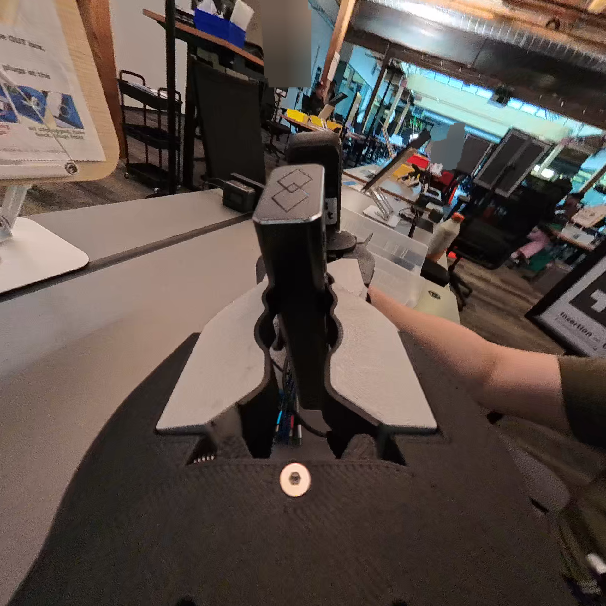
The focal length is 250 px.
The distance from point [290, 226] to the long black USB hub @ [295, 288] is 3 cm.
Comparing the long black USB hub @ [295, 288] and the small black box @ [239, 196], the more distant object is the small black box.
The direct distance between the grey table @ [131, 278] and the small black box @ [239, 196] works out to 38 cm.
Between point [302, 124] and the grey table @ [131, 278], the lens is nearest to the grey table @ [131, 278].
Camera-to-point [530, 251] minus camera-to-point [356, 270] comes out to 347 cm.
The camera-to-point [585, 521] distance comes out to 29 cm.
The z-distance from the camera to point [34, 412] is 22 cm.
